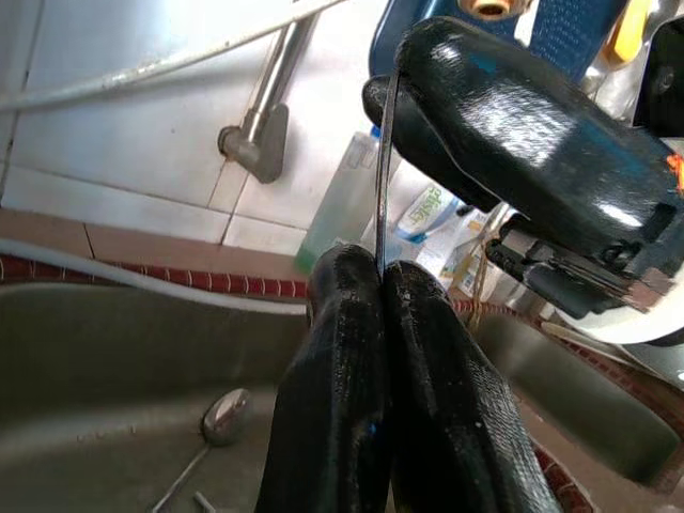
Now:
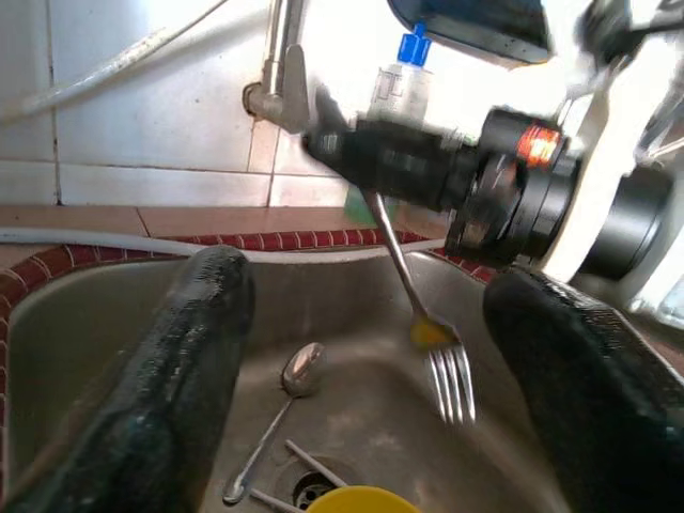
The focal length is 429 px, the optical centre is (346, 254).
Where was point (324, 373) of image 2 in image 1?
[247, 423]
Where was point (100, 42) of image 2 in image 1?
[88, 58]
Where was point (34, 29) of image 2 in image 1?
[20, 31]
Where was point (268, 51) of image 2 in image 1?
[253, 102]
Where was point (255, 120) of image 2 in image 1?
[227, 160]
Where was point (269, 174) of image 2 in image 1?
[229, 213]
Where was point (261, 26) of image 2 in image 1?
[251, 77]
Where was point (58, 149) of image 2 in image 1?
[12, 150]
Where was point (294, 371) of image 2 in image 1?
[216, 417]
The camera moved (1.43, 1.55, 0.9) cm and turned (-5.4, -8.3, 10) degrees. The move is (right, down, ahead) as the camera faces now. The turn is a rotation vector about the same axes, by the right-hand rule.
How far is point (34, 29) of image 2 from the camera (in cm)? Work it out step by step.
Same point in image 1: (20, 31)
Lens distortion: small
Without the rotation = (20, 31) rotated by (5.4, 8.3, -10) degrees = (63, 56)
Shift in x = 63 − 34 = 29 px
Pixels from centre = 63 − 346 = -283 px
Depth = (focal length × move right − pixels from centre × move ahead) / shift = (429 × 1.43 − (-283) × 0.9) / 29 = (613.47 − (-254.7)) / 29 = 868.17 / 29 = 29.9 cm
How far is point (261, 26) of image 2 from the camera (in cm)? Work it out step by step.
Same point in image 1: (251, 77)
Lens distortion: small
Without the rotation = (251, 77) rotated by (5.4, 8.3, -10) degrees = (279, 48)
Shift in y = 48 − 26 = 22 px
Pixels from centre = 48 − 254 = -206 px
Depth = (focal length × move down − pixels from centre × move ahead) / shift = (429 × 1.55 − (-206) × 0.9) / 22 = (664.95 − (-185.4)) / 22 = 850.35 / 22 = 38.7 cm
